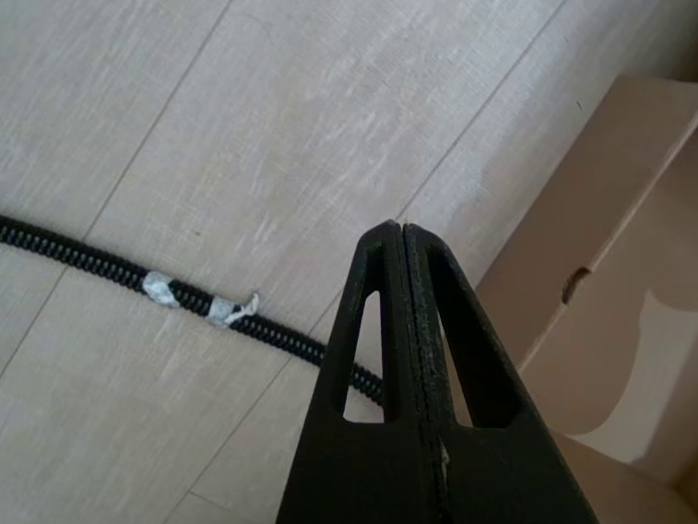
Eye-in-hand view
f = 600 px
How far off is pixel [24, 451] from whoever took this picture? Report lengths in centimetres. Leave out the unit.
56.0
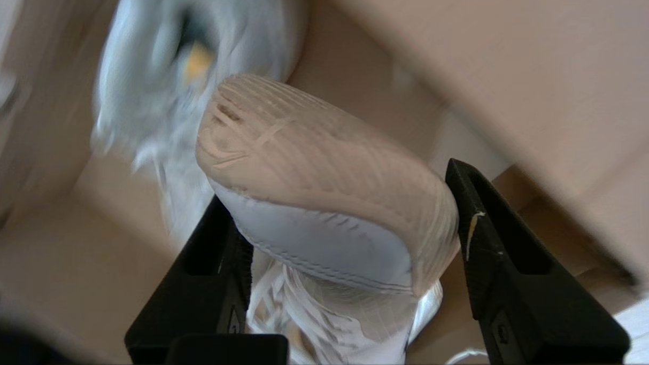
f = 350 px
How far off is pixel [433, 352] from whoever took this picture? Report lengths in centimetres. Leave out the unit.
23.1
